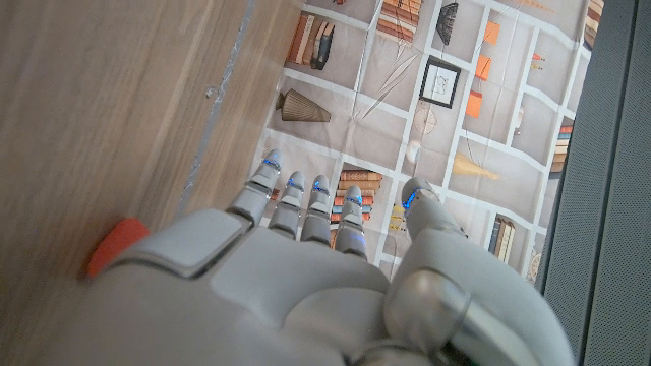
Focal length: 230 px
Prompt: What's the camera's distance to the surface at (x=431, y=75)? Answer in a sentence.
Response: From the viewpoint of this photo, the surface at (x=431, y=75) is 605 millimeters away.

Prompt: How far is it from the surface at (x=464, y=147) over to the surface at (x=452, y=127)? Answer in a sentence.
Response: A string stretched from the surface at (x=464, y=147) to the surface at (x=452, y=127) would measure 62 millimeters.

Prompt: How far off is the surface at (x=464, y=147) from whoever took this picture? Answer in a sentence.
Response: In camera coordinates, the surface at (x=464, y=147) has a depth of 619 millimeters.

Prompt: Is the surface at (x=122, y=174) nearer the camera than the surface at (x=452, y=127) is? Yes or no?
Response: yes

